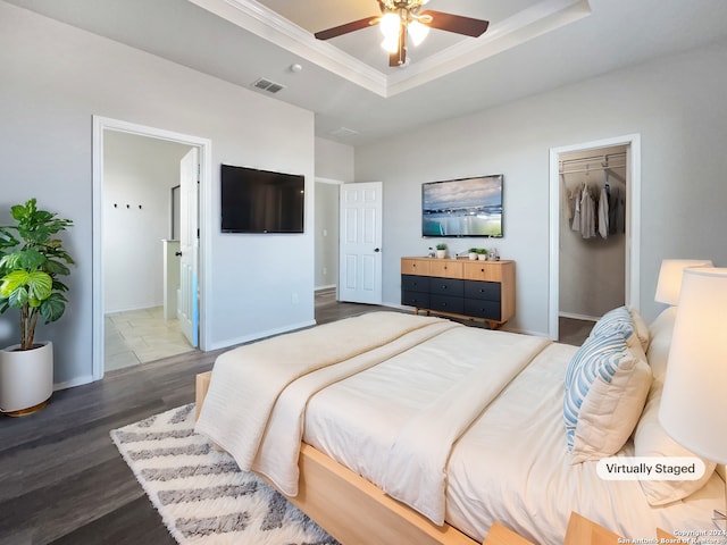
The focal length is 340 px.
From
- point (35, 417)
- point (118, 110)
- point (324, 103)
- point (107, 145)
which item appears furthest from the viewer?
point (107, 145)

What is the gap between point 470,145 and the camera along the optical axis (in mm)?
4508

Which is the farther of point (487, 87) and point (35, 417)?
point (487, 87)

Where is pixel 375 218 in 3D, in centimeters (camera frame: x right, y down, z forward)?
(20, -89, 567)

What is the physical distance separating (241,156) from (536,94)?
336 cm

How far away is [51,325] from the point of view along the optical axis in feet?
8.57

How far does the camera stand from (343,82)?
3.54 meters

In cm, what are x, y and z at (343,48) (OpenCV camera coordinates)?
(-18, -209, 320)

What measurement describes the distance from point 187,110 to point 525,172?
3.68 meters

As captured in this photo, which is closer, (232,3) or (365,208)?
(232,3)

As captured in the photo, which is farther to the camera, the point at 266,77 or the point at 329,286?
the point at 329,286

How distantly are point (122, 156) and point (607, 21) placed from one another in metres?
6.09

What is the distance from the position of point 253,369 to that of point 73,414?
1.64 meters

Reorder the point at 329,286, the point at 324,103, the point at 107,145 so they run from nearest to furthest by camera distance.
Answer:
the point at 324,103
the point at 107,145
the point at 329,286

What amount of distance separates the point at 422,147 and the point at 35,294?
15.0 ft

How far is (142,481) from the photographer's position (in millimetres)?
1627

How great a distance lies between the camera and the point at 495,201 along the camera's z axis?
4.30m

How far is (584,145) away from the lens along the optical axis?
3586 millimetres

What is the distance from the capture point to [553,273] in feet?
12.9

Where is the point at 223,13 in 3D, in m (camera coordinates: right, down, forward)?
(-1.02, -1.89, 2.50)

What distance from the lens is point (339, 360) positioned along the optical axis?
1689 millimetres

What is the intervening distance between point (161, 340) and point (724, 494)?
439 cm

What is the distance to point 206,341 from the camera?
11.4 feet
